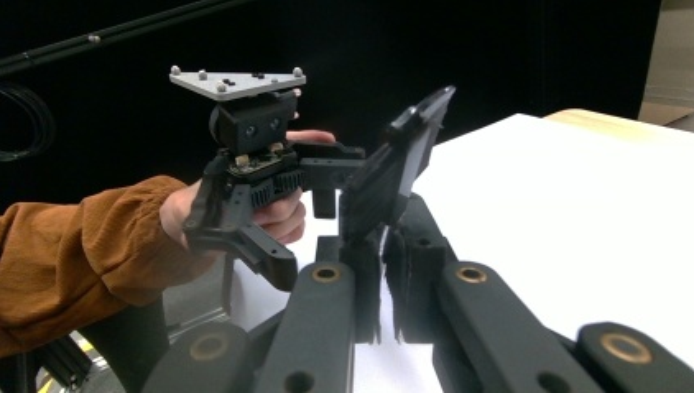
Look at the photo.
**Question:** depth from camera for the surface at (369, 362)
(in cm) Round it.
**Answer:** About 27 centimetres.

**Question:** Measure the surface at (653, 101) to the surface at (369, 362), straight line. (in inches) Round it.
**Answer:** About 67 inches.

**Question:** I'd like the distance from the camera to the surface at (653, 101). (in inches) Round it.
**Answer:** About 54 inches.

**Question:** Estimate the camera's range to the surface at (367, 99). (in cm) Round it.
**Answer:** About 97 centimetres.

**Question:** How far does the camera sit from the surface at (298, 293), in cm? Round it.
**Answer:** About 7 centimetres.

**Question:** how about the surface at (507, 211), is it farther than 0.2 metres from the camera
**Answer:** Yes.

